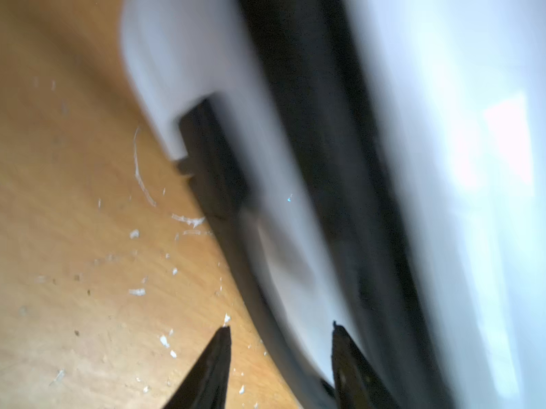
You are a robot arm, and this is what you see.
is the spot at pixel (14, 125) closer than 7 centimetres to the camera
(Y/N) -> N
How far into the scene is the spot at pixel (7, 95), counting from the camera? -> It's 15.4 centimetres away.
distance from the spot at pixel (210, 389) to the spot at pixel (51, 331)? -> Approximately 17.4 centimetres.
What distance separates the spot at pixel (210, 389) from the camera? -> It's 6.8 centimetres away.
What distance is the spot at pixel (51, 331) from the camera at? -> Estimated at 16.4 centimetres.
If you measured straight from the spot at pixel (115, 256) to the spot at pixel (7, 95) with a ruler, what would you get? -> About 12.5 centimetres apart.
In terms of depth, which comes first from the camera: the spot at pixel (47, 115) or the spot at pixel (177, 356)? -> Closer: the spot at pixel (47, 115)
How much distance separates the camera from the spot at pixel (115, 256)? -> 18.7 centimetres.
